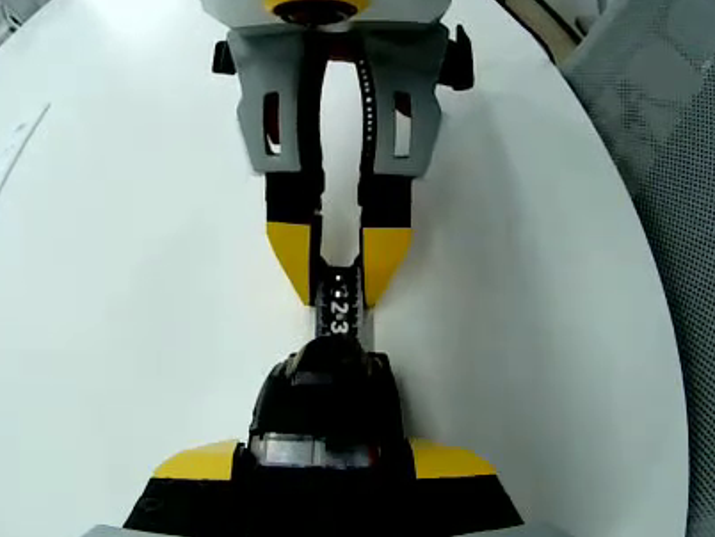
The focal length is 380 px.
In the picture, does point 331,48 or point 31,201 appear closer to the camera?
point 331,48

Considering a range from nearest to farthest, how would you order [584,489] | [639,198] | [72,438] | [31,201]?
[584,489] < [72,438] < [639,198] < [31,201]

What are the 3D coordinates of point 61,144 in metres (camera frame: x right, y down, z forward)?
(-0.307, -0.128, 0.291)

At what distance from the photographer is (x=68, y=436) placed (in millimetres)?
164

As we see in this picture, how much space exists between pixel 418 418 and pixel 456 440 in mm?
21

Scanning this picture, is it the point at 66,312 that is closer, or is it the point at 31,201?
the point at 66,312

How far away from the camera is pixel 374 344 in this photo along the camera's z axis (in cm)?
18.6

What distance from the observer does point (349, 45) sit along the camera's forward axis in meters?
0.144

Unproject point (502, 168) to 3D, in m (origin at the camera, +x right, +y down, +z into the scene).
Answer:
(0.097, -0.066, 0.234)

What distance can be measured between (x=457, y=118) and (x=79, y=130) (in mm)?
366

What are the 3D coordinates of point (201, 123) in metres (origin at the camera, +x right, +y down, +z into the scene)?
(-0.126, -0.118, 0.274)

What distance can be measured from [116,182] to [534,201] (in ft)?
1.005

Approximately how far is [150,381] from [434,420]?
0.151 m

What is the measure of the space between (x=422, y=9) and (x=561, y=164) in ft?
0.622

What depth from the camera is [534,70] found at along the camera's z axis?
0.947 feet

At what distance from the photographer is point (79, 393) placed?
177mm

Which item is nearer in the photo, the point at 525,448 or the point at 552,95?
the point at 525,448

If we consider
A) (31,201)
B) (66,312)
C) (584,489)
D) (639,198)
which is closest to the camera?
(584,489)

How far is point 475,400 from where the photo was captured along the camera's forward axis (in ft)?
0.559

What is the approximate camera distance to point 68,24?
1.724 feet

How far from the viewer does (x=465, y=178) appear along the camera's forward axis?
23.0 centimetres

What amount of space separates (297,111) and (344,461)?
13.1 centimetres

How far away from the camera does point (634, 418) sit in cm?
15.6
